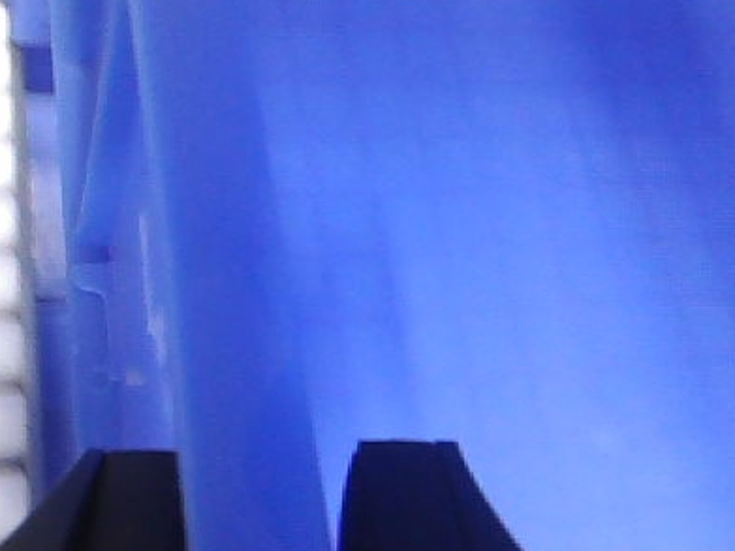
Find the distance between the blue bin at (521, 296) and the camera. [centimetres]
30.8
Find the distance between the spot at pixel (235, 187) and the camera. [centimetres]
12.2
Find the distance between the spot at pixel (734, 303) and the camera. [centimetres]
34.3
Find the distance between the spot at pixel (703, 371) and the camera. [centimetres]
32.0
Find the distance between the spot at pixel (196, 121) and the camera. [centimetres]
12.1
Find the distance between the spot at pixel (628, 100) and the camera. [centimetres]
36.0
